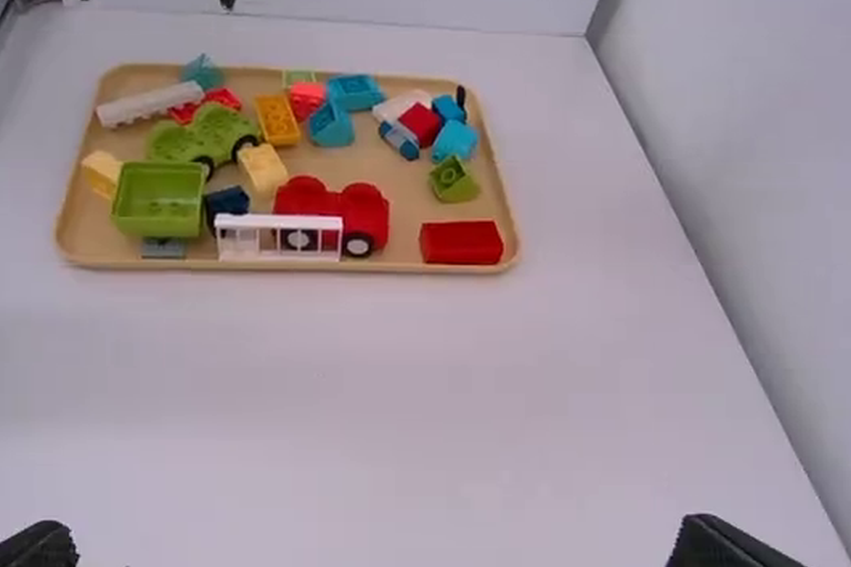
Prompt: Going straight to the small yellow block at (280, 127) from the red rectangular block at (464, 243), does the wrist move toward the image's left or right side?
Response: left

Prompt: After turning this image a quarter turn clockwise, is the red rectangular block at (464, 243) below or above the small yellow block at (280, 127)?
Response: below

